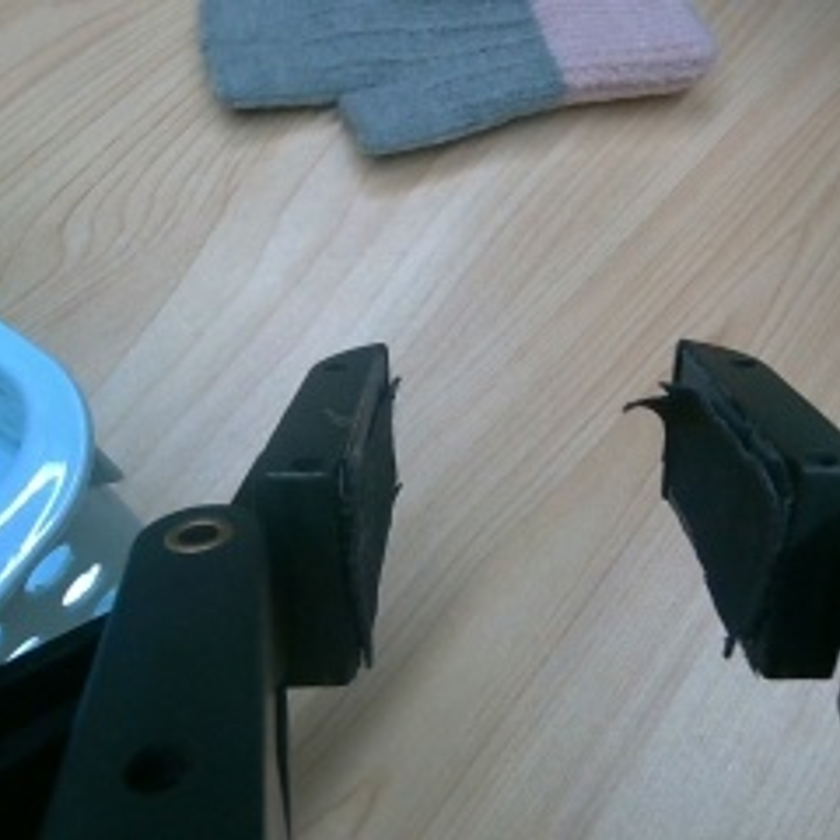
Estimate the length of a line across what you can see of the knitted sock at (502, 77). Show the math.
Actual size ≈ 14.9 cm
Edges: (215, 77), (694, 77)
Size in the image = 694 - 215 = 479 px
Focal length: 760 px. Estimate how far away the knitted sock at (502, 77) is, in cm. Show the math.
Distance from the camera = focal length × actual size / size in the image = 760 × 14.9 / 479 = 23.6 cm
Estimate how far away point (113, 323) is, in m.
0.196
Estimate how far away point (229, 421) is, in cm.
18.8
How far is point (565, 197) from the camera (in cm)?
22.8
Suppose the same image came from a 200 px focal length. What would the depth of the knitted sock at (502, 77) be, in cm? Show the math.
Distance from the camera = focal length × actual size / size in the image = 200 × 14.9 / 479 = 6.2 cm
